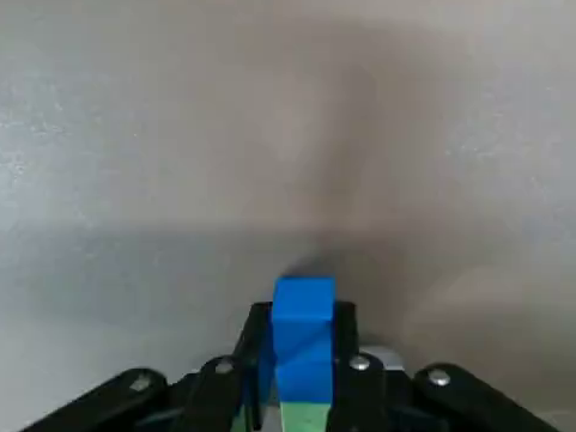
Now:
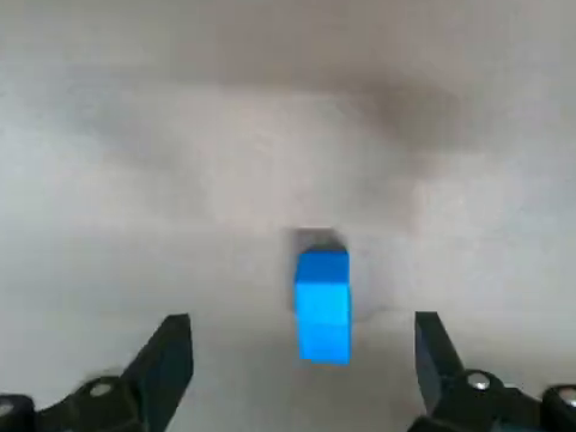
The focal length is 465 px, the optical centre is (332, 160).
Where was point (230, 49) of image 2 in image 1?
[171, 33]
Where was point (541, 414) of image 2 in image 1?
on the gripper
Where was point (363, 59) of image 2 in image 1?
[334, 40]
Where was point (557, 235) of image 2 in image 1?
[572, 244]
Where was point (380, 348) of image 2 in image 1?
hidden
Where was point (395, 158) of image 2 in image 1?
[378, 160]
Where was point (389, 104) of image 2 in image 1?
[369, 95]
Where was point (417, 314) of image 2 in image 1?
on the gripper
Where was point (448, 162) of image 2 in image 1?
[441, 162]
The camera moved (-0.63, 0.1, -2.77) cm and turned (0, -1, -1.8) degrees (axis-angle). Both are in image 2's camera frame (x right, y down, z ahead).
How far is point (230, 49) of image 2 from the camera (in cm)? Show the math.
Same point in image 1: (171, 33)
Lens distortion: small
With the camera's turn undone = (171, 33) rotated by (0, 1, 1.8) degrees = (184, 29)
Shift in x = 184 - 230 = -46 px
Pixels from centre = 184 - 332 = -148 px
Depth = (focal length · move right - pixels from centre · move ahead) / shift = (465 · (-0.63) - (-148) · (-2.77)) / (-46) = (-292.95 - 409.96) / (-46) = -702.91 / (-46) = 15.3 cm
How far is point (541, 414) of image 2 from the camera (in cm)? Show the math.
Same point in image 1: it moves with the camera, so can't triangulate
Depth ≈ 9.6 cm
